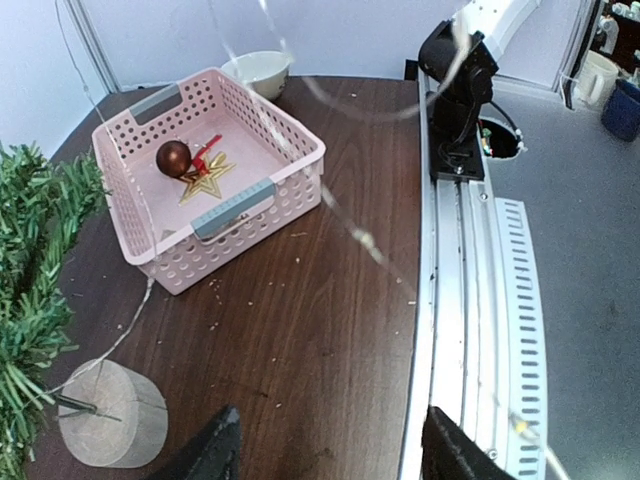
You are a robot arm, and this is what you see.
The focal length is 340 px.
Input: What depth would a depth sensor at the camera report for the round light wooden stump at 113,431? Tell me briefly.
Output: Looks like 201 mm.
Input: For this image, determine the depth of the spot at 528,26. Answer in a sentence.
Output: The camera is 431 mm from the spot at 528,26.
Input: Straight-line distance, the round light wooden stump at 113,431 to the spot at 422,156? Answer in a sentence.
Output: The distance is about 445 mm.
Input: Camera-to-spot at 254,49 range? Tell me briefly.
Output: Around 579 mm.
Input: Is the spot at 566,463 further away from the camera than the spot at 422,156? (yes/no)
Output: no
